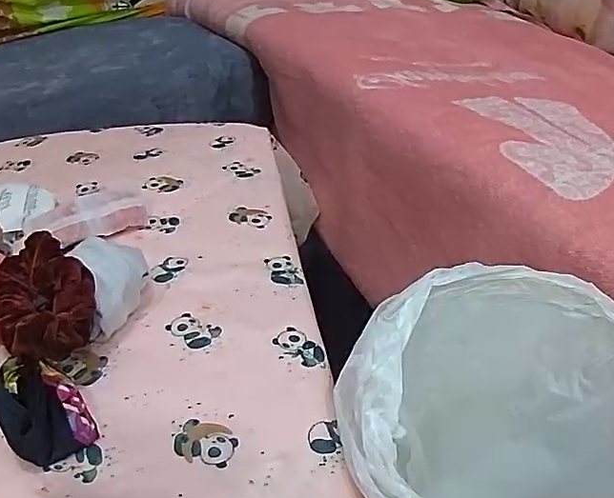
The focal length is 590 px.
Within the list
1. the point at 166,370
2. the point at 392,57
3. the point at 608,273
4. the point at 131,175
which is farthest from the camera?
the point at 392,57

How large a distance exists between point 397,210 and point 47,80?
1.974ft

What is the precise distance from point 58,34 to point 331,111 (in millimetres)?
693

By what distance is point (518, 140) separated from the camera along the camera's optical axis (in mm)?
563

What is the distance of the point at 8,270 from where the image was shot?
0.344 m

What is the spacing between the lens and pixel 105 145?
61.0 centimetres

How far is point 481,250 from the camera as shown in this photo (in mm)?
521

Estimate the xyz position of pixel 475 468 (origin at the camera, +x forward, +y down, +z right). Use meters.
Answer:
(0.423, 0.170, 0.128)

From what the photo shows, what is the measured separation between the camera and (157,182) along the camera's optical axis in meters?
0.542

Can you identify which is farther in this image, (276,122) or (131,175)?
(276,122)

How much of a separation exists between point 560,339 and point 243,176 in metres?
0.319

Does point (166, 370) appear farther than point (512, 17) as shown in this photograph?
No

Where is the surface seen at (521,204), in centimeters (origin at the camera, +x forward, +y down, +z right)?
(48.3, -4.2, 18.1)

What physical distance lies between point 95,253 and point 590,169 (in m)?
0.454

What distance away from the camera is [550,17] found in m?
1.187

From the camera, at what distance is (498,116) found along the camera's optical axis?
2.021 ft

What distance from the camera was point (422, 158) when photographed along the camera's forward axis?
57.7cm

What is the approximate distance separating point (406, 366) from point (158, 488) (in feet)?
0.633

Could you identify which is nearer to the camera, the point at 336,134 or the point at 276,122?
the point at 336,134

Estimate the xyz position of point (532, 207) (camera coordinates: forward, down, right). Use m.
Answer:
(0.477, -0.040, 0.188)

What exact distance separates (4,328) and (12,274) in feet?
0.149

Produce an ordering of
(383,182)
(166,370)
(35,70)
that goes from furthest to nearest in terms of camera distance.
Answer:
(35,70), (383,182), (166,370)

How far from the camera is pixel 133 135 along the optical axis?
0.635 metres
